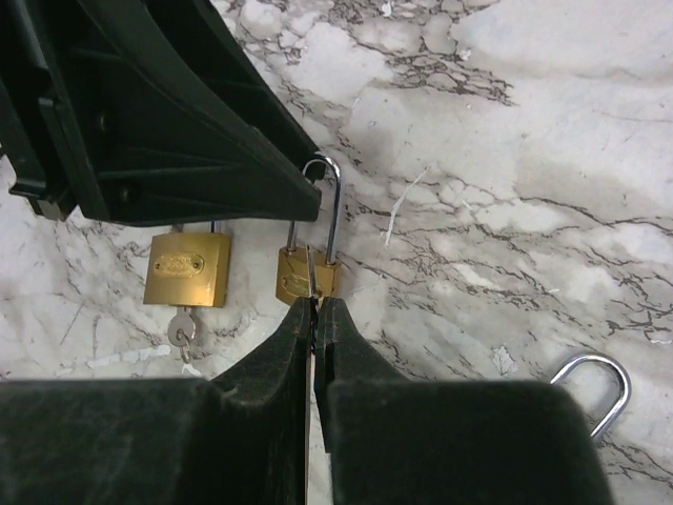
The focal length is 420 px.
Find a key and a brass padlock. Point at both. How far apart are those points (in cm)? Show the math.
Key: pixel (181, 326), depth ≈ 21.9 cm
Brass padlock: pixel (187, 268), depth ≈ 21.7 cm
Gap in the image plane ≈ 3.1 cm
Depth gap = 21.9 - 21.7 = 0.2 cm
Distance = sqrt(gap in the image plane^2 + depth gap^2) = sqrt(3.1^2 + 0.2^2) = 3.1 cm
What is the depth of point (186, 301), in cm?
21.4
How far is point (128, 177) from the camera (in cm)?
14.3
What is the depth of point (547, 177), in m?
0.179
